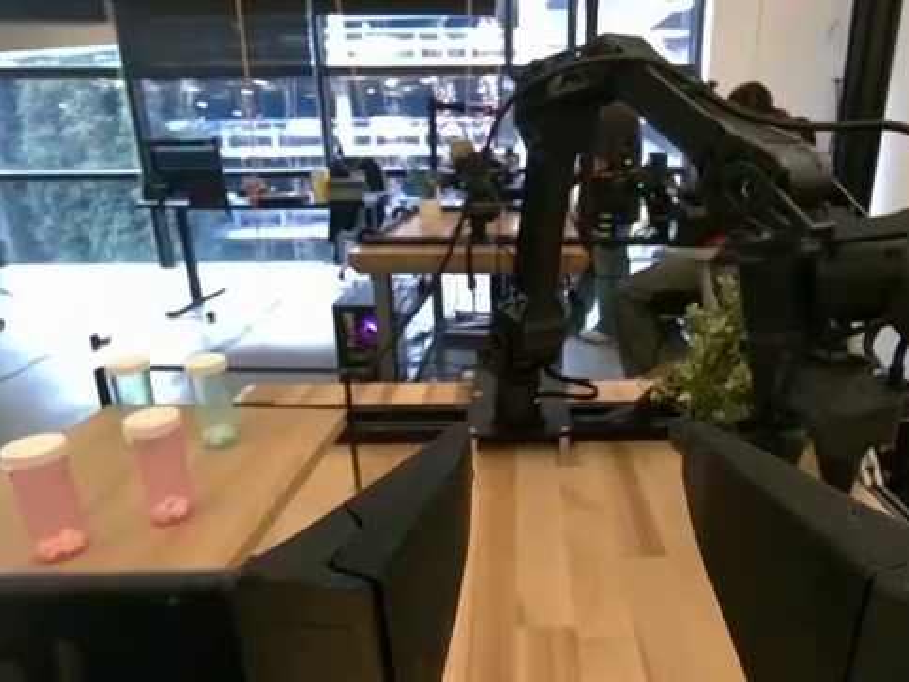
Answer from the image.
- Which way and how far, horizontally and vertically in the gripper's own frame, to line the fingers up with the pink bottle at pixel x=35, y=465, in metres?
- Left by 0.242 metres and down by 0.097 metres.
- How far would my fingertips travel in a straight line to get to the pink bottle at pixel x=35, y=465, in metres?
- 0.304 metres.
